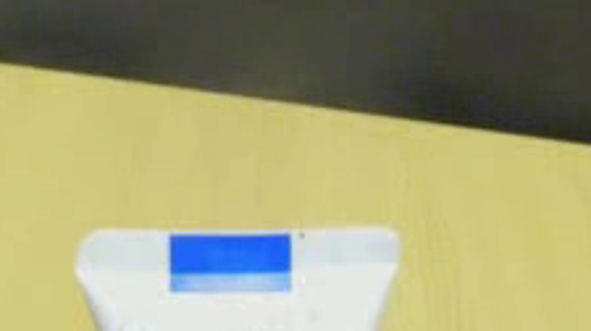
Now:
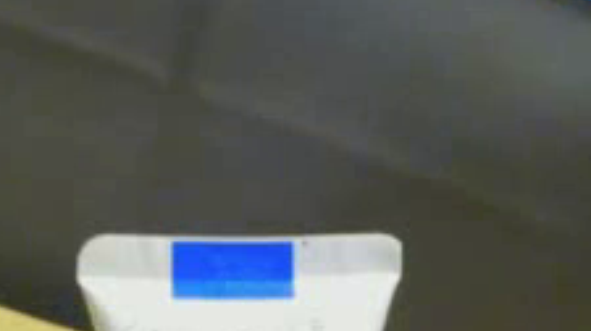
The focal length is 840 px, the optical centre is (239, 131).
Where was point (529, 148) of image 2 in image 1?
out of view
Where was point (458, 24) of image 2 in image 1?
out of view
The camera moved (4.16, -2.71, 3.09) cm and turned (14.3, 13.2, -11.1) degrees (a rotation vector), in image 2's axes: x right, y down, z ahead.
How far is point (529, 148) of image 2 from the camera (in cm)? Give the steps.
Same point in image 1: out of view, so can't triangulate
Depth ≈ 73.1 cm
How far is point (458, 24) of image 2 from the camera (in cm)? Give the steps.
Same point in image 1: out of view, so can't triangulate
Depth ≈ 70.5 cm
